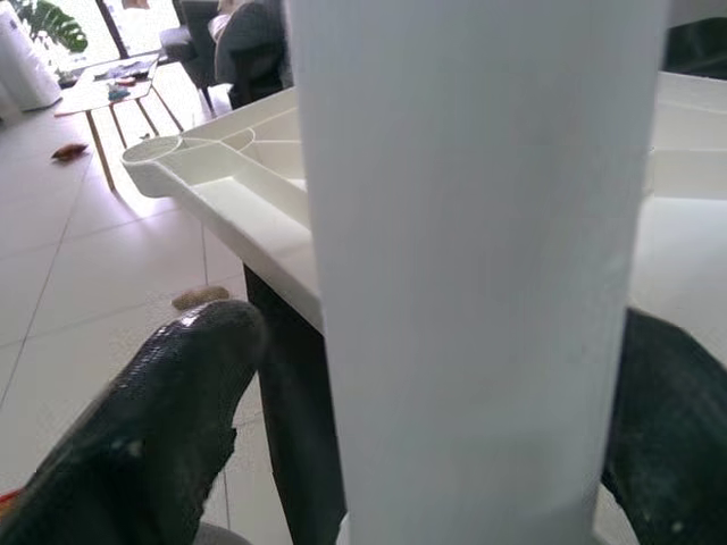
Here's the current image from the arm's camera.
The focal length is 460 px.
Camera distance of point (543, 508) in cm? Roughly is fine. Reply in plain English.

Approximately 7 centimeters.

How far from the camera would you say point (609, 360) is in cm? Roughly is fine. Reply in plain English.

It's 6 centimeters away.

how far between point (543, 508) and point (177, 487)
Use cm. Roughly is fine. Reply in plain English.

~5 centimeters

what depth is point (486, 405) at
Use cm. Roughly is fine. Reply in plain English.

Somewhere near 6 centimeters.

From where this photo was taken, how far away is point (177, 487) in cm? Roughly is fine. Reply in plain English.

About 7 centimeters.

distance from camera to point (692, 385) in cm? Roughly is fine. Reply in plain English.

Approximately 6 centimeters.

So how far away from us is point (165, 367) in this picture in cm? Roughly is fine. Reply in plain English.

7 centimeters.

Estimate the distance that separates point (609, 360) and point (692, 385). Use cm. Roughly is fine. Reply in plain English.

~1 centimeter

